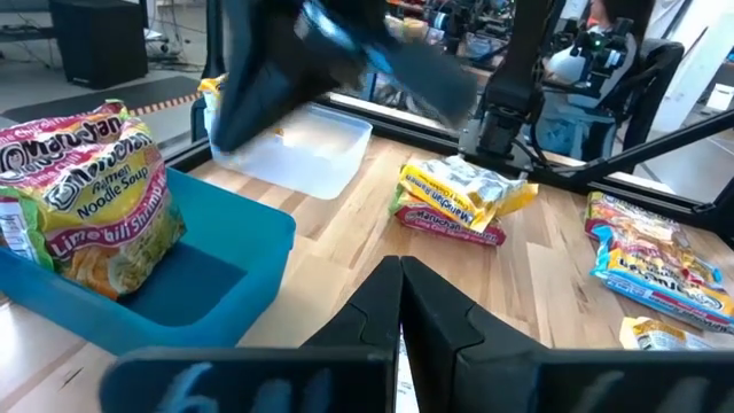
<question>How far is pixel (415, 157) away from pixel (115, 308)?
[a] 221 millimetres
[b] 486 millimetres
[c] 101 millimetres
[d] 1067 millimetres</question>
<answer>b</answer>
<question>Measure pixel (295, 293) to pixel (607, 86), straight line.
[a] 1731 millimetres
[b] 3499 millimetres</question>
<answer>a</answer>
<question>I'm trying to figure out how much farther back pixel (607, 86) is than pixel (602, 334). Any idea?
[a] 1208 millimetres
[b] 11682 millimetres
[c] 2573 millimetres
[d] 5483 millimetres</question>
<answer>a</answer>
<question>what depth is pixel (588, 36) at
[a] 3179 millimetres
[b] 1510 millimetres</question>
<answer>b</answer>
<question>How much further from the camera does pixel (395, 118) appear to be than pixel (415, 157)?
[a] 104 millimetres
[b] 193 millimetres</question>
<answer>a</answer>
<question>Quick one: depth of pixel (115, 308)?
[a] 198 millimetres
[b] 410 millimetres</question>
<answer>a</answer>
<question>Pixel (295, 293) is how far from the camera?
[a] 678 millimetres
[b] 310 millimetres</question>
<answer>b</answer>
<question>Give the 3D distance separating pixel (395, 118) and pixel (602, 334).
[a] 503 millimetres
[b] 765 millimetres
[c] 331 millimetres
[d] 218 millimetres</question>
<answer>a</answer>
